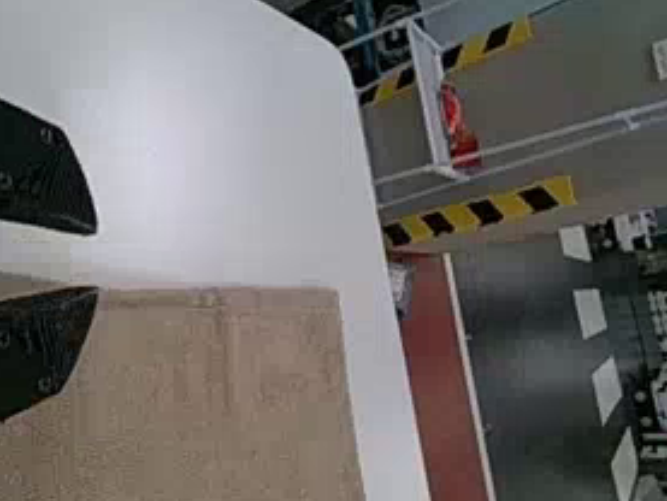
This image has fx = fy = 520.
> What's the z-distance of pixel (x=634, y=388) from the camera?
Roughly 838.9 centimeters.
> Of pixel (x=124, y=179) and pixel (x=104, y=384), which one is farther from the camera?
My answer is pixel (x=124, y=179).
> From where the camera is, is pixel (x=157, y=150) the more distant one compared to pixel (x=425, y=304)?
no
